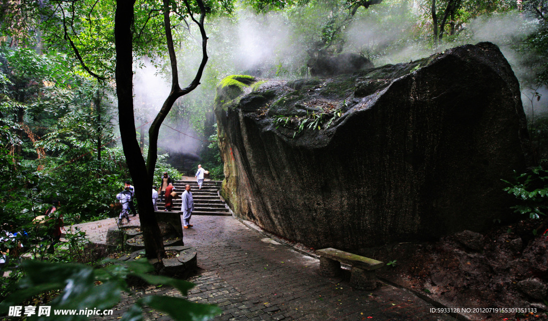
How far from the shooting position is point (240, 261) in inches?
272

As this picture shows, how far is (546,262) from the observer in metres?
4.12

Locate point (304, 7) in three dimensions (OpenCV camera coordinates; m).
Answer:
(1.47, -7.45, 13.27)

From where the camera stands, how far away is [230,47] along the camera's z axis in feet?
64.7

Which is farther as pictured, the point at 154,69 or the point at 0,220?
the point at 154,69

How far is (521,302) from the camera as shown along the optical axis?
13.3 ft

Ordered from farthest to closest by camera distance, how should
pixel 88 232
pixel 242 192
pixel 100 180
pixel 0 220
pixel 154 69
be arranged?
pixel 154 69, pixel 242 192, pixel 88 232, pixel 100 180, pixel 0 220

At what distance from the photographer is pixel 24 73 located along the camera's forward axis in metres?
13.3

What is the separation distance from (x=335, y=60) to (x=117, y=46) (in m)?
7.98

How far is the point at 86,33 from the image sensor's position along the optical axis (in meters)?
8.40

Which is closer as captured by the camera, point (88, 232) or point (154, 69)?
point (88, 232)

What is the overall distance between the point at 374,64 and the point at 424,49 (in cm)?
221

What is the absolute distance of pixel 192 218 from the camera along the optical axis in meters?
13.0

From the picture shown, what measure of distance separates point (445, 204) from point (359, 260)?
2.03 metres

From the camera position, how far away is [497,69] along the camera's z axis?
15.8ft

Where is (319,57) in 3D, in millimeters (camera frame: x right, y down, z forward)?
(1797, -4093, 10852)

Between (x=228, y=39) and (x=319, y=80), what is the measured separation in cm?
1327

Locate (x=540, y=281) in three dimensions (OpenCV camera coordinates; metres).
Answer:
(3.88, 1.77, 3.98)

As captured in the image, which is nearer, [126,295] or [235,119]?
[126,295]

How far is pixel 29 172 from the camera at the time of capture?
4.06m

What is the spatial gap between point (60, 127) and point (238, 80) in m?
9.65

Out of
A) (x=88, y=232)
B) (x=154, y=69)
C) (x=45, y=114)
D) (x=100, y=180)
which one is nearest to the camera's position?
(x=100, y=180)

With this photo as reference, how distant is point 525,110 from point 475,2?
4038 mm
